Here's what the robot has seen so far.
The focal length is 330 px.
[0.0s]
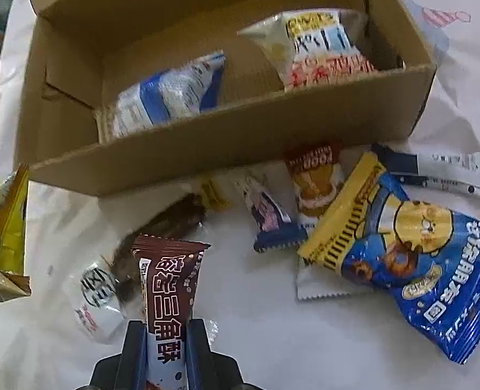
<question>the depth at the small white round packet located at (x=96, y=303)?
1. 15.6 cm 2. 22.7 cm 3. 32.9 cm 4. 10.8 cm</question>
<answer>2</answer>
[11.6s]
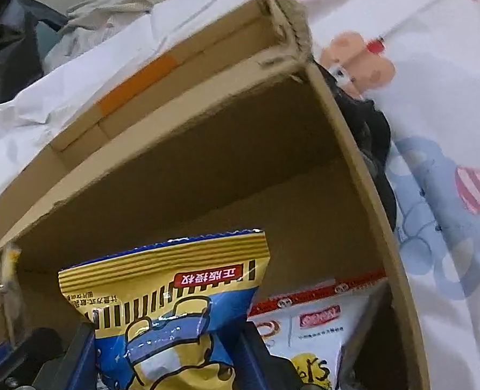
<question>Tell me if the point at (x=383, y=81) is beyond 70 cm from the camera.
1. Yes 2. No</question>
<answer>2</answer>
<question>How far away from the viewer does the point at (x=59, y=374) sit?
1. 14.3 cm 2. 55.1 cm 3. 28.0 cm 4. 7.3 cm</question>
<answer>4</answer>
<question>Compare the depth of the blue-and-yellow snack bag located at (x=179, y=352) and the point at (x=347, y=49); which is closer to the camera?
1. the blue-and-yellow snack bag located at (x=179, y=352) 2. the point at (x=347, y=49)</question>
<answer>1</answer>
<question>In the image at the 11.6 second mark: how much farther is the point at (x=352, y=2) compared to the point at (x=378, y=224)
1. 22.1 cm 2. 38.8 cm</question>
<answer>1</answer>
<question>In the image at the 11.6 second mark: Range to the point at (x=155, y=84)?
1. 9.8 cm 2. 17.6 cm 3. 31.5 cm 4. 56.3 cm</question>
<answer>3</answer>
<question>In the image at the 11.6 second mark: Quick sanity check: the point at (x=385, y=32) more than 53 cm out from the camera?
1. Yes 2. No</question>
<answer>2</answer>
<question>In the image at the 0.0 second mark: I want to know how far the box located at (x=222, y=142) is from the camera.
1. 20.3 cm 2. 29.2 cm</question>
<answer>1</answer>
